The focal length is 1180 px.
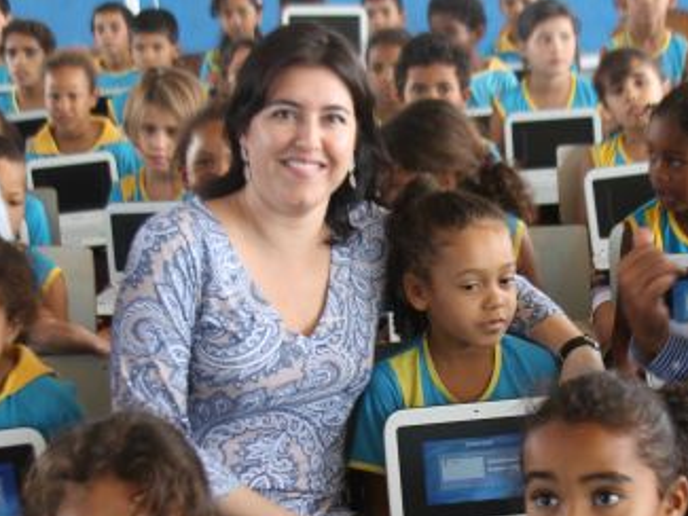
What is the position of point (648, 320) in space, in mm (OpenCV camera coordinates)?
(575, 118, 2210)

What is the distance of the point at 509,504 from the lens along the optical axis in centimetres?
207

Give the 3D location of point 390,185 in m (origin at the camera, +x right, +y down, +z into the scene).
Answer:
(0.09, -0.14, 2.29)

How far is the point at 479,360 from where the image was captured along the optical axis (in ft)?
7.31

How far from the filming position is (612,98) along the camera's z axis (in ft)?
14.3

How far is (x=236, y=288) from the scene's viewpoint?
6.48ft

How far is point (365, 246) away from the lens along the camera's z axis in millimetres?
2151

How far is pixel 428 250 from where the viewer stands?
84.9 inches

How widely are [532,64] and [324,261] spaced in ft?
11.5

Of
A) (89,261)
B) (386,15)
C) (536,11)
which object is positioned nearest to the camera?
(89,261)

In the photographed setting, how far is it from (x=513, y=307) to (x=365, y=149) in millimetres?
411

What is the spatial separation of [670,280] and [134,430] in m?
1.04

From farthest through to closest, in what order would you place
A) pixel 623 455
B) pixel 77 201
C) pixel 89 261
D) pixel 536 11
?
pixel 536 11 > pixel 77 201 > pixel 89 261 > pixel 623 455

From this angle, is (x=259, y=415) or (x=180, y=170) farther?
(x=180, y=170)

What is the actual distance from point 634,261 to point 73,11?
718 cm

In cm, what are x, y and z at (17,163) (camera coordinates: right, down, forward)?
(-102, -30, 372)

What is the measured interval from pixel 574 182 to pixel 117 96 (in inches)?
109

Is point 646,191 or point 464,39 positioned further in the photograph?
point 464,39

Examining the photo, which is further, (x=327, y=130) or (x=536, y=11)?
(x=536, y=11)

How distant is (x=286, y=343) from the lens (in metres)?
1.99

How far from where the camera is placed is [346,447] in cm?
213

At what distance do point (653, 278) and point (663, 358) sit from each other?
0.17 m

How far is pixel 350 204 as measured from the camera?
2163mm
